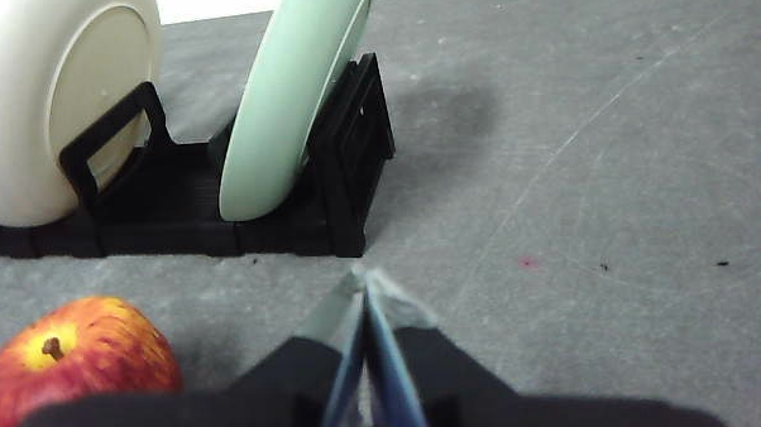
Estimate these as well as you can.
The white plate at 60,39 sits 10 inches from the gripper's fingertips.
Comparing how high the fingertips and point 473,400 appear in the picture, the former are higher.
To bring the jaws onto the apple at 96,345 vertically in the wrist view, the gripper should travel 3 inches down.
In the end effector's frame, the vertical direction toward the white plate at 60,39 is up.
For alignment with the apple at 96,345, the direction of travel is left.
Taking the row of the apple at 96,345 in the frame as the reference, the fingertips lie above it.
